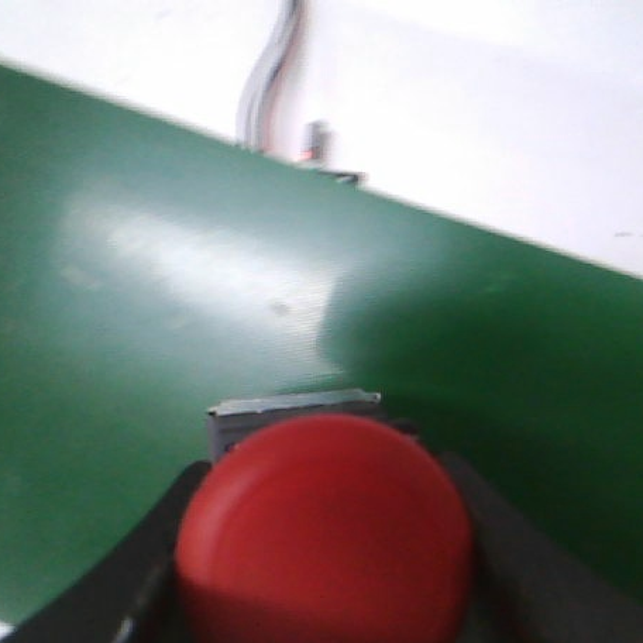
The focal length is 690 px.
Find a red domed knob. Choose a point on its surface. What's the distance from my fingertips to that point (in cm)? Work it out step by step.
Where the fingertips would meet: at (333, 512), depth ≈ 11.7 cm
Red domed knob: at (325, 543), depth ≈ 7.9 cm
Forward = object depth - fingertip depth = 7.9 - 11.7 = -3.8 cm
Right of the fingertips ≈ -0.2 cm
Down from the fingertips ≈ -0.7 cm
Distance = √(forward² + right² + down²) = √((-3.8)² + (-0.2)² + (-0.7)²) = 3.9 cm
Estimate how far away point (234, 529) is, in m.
0.081
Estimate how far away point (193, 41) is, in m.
0.254
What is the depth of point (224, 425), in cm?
14.3
